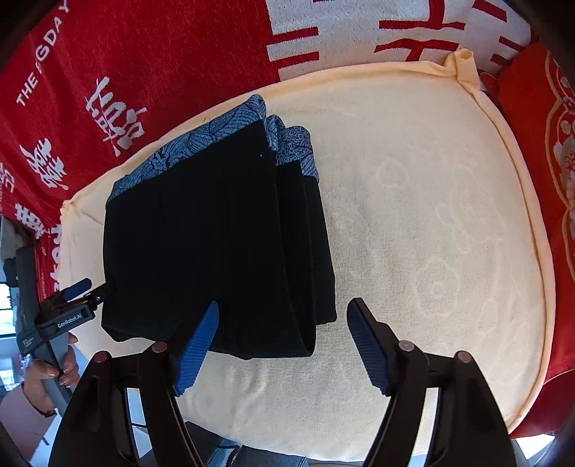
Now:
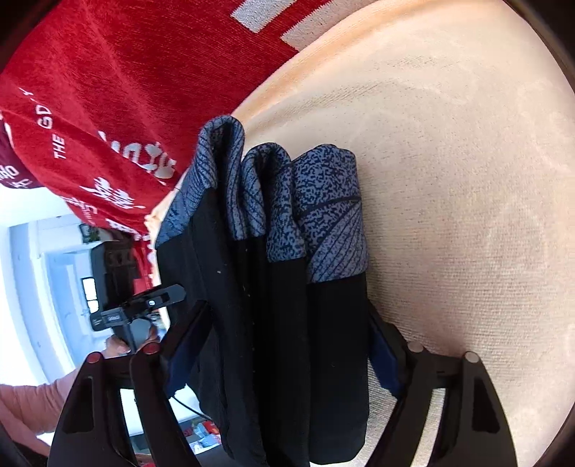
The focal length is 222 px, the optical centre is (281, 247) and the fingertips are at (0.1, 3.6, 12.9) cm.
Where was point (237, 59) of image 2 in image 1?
[246, 70]
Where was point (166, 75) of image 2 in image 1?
[201, 59]
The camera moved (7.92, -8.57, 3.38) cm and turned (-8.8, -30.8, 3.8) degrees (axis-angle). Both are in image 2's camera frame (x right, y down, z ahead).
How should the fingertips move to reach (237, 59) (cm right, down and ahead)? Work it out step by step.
In image 1: (246, 70)
Lens distortion: large, but it has little effect on this depth
Corrected for the turn = (246, 70) rotated by (8.8, 30.8, -3.8) degrees = (358, -7)
Disparity in x = 358 - 237 = 121 px
Pixels from centre = 358 - 281 = 77 px
Depth = (focal length * move right - pixels from centre * move ahead) / disparity = (222 * 7.92 - 77 * 3.38) / 121 = (1758.24 - 260.26) / 121 = 1497.98 / 121 = 12.4 cm
Right of the camera: about -3.4 cm
Down from the camera: about -14.8 cm
Offset = (right, down, depth) - fingertips = (-3.4, -14.8, 12.4) - (0.1, 3.6, 12.9) = (-3.5, -18.4, -0.5) cm
Would closing now pinch that exact spot? no
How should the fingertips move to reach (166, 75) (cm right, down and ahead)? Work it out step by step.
In image 1: (201, 59)
Lens distortion: large, but it has little effect on this depth
Corrected for the turn = (201, 59) rotated by (8.8, 30.8, -3.8) degrees = (307, 9)
Disparity in x = 307 - 166 = 141 px
Pixels from centre = 307 - 281 = 26 px
Depth = (focal length * move right - pixels from centre * move ahead) / disparity = (222 * 7.92 - 26 * 3.38) / 141 = (1758.24 - 87.88) / 141 = 1670.36 / 141 = 11.8 cm
Right of the camera: about -9.1 cm
Down from the camera: about -13.7 cm
Offset = (right, down, depth) - fingertips = (-9.1, -13.7, 11.8) - (0.1, 3.6, 12.9) = (-9.2, -17.3, -1.1) cm
Would closing now pinch that exact spot? no
